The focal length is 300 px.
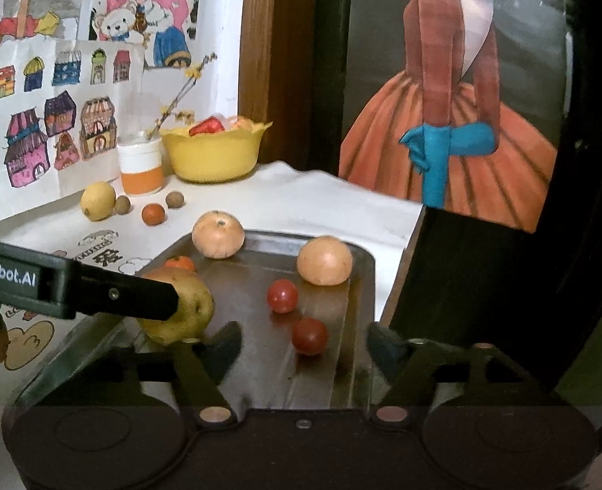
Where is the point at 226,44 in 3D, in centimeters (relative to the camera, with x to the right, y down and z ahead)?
(-17.5, -47.1, 58.1)

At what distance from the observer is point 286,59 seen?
612mm

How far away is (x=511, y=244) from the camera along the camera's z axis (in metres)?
0.701

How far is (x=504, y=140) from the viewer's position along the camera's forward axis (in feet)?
1.989

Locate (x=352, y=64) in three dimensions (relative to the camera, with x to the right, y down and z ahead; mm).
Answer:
(133, -477, 685)

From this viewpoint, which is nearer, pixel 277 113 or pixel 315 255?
pixel 315 255

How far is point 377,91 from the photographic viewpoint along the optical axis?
69.2 centimetres

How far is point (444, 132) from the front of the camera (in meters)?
0.668

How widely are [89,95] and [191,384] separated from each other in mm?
520

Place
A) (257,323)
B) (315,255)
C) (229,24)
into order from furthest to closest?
(229,24), (315,255), (257,323)

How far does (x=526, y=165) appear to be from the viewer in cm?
60.3

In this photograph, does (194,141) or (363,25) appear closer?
(194,141)

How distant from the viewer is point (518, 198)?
647 millimetres

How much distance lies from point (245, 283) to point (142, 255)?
13.4 centimetres

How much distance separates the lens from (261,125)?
0.589 m

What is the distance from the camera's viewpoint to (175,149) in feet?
1.559

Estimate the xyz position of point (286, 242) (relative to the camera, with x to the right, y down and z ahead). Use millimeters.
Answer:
(-15, -3, 317)

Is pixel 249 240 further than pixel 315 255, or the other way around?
pixel 249 240

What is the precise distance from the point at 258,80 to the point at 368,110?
11.91 inches

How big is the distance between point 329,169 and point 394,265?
597 mm

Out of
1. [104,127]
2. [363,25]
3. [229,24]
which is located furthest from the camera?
[363,25]

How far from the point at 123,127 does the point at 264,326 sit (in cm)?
46.9

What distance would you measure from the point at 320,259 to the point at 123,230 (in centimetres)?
27.2
